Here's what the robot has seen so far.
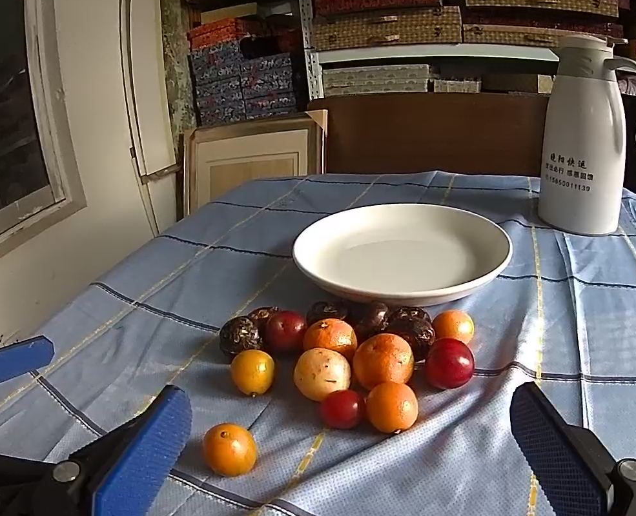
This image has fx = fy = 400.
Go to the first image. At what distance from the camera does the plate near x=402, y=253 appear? Measured from the camera, the plate near x=402, y=253 is 19.7in away.
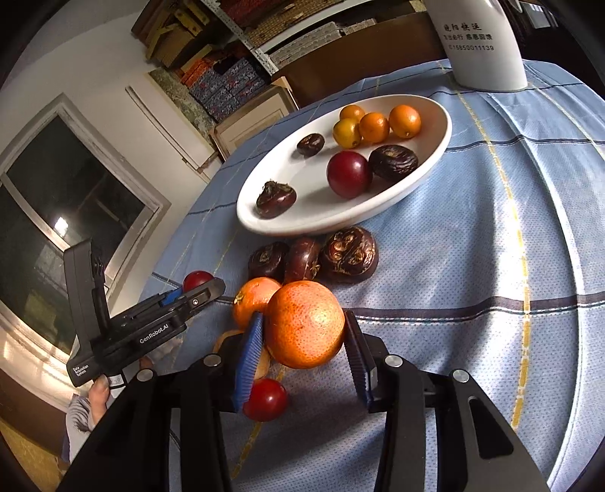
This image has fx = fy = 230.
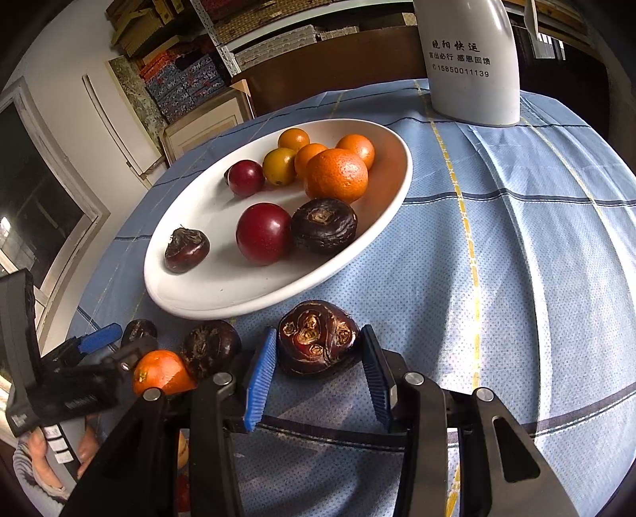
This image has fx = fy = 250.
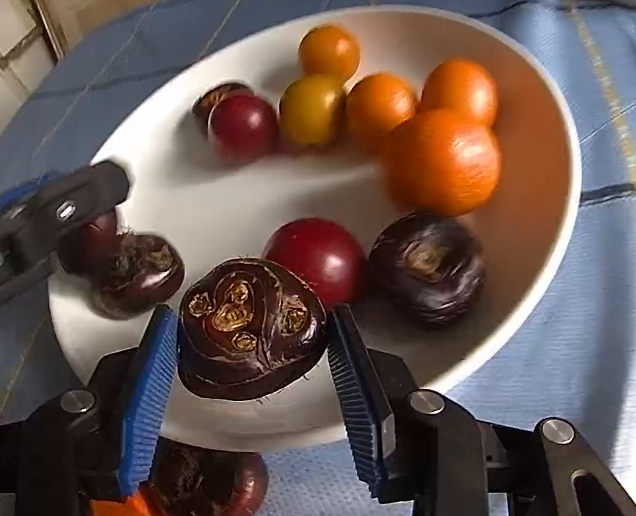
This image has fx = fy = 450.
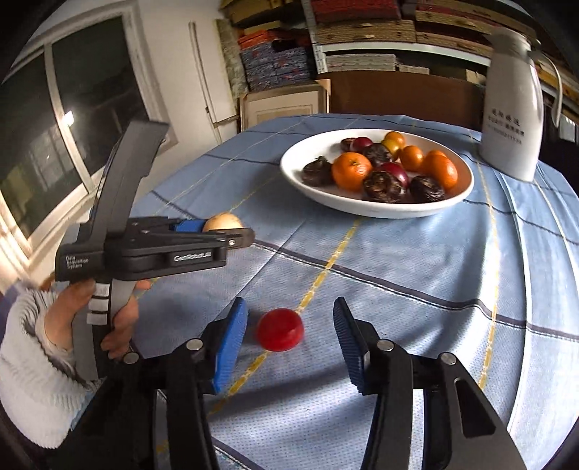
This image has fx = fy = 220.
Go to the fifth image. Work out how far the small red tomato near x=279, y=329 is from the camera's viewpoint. The small red tomato near x=279, y=329 lies at roughly 5.1in from the camera.
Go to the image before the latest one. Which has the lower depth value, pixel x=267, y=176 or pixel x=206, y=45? Of pixel x=267, y=176 and pixel x=206, y=45, the one in front from the camera's view is pixel x=267, y=176.
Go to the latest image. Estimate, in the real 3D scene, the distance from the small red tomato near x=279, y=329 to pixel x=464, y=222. Pixel x=464, y=222 lies at a distance from the small red tomato near x=279, y=329 of about 8.7in.
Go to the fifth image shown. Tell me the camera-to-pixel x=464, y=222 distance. The estimated depth of pixel x=464, y=222 from the camera is 7.6in.
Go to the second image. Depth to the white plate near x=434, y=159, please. The camera sees the white plate near x=434, y=159 at a depth of 5.3in.
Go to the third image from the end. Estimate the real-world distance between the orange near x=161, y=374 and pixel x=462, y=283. As the crow flies, the orange near x=161, y=374 to pixel x=462, y=283 is 7.4in.
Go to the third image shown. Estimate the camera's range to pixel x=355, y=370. Relative to the camera, pixel x=355, y=370 sits at a depth of 4.7in.
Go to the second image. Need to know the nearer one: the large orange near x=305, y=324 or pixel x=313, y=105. Looking at the large orange near x=305, y=324 and pixel x=313, y=105, the camera sits closer to the large orange near x=305, y=324.
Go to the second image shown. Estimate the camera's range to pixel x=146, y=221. The distance from the camera to pixel x=146, y=221 is 45.8in.
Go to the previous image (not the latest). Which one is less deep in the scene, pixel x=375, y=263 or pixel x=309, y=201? When pixel x=375, y=263 and pixel x=309, y=201 are compared by distance to the camera, the closer is pixel x=375, y=263.
